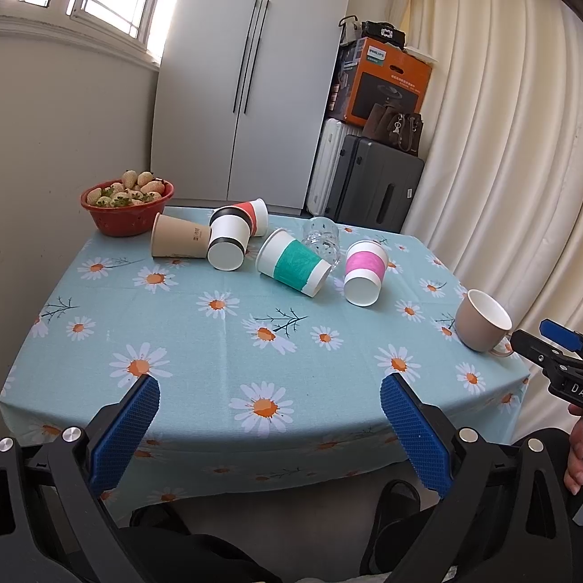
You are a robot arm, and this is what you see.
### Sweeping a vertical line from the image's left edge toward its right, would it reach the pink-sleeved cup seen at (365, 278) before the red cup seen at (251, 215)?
no

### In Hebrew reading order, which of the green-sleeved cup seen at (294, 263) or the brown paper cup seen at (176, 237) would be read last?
the brown paper cup

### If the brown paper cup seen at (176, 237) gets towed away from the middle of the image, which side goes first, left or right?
left

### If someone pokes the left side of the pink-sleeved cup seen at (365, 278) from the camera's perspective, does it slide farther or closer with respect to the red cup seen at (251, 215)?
farther

